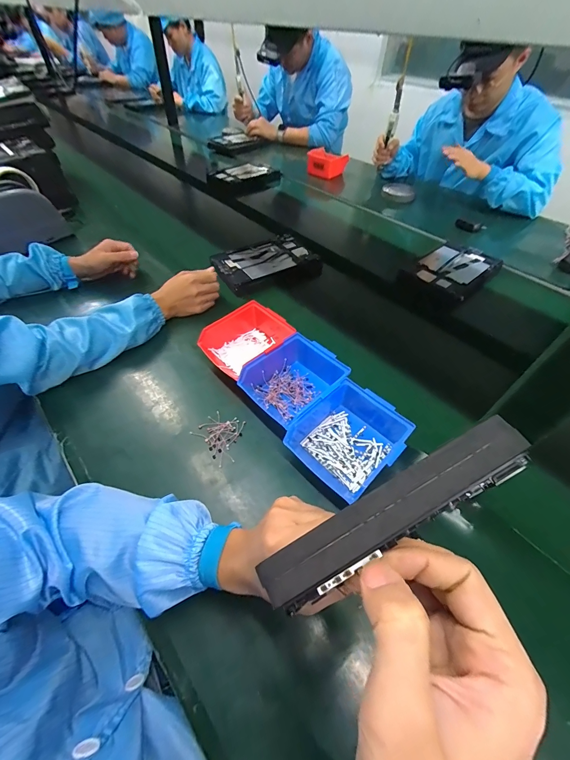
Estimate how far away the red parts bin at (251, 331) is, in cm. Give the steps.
Edges: (213, 364), (276, 313)
Actual span ≈ 15.0 cm
Span in pixels = √((276 - 213)² + (364 - 313)²) = 81 px
Focal length ≈ 310 px
Distance = focal length × actual span / span in pixels = 310 × 15.0 / 81 = 57.4 cm
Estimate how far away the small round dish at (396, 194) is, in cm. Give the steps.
Edges: (381, 192), (415, 194)
Actual span ≈ 12.2 cm
Span in pixels = √((415 - 381)² + (194 - 192)²) = 34 px
Distance = focal length × actual span / span in pixels = 310 × 12.2 / 34 = 111.2 cm
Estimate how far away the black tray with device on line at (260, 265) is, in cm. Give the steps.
Edges: (220, 279), (316, 255)
Actual span ≈ 25.3 cm
Span in pixels = √((316 - 220)² + (279 - 255)²) = 99 px
Distance = focal length × actual span / span in pixels = 310 × 25.3 / 99 = 79.2 cm
